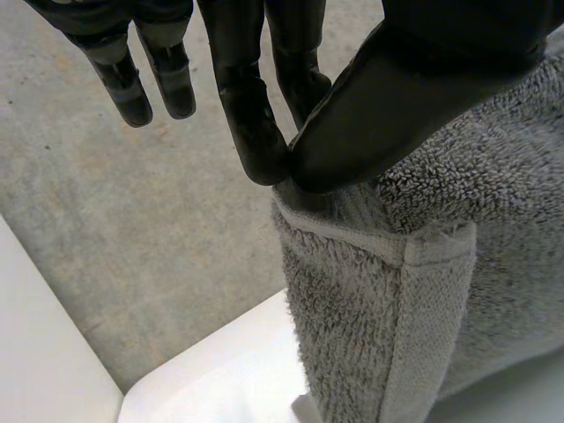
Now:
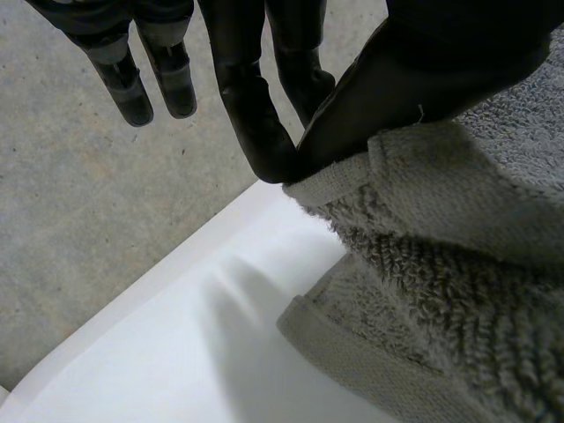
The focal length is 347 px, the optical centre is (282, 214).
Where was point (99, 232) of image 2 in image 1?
[192, 300]
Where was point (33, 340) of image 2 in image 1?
[140, 363]
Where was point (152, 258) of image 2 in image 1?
[220, 322]
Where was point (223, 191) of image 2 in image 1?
[274, 283]
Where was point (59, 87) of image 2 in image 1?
[188, 209]
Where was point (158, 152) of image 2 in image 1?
[237, 253]
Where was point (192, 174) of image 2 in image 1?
[256, 269]
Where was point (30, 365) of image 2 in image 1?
[135, 379]
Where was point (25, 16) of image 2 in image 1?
[179, 168]
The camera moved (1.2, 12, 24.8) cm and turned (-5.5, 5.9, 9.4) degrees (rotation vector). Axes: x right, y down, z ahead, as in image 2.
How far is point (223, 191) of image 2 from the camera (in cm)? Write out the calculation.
Same point in image 1: (274, 283)
Lens distortion: small
Corrected for the turn = (274, 283) rotated by (5.5, -5.9, -9.4) degrees = (247, 253)
Parallax in y = 253 - 191 = 62 px
Pixels from centre = 253 - 214 = 39 px
Depth = (focal length × move down - pixels from centre × move ahead) / parallax = (347 × 12 - 39 × 24.8) / 62 = (4164 - 967.2) / 62 = 3196.8 / 62 = 51.6 cm
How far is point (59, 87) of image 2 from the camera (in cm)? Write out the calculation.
Same point in image 1: (188, 209)
Lens distortion: small
Corrected for the turn = (188, 209) rotated by (5.5, -5.9, -9.4) degrees = (146, 194)
Parallax in y = 194 - 87 = 107 px
Pixels from centre = 194 - 214 = -20 px
Depth = (focal length × move down - pixels from centre × move ahead) / parallax = (347 × 12 - (-20) × 24.8) / 107 = (4164 - (-496)) / 107 = 4660 / 107 = 43.6 cm
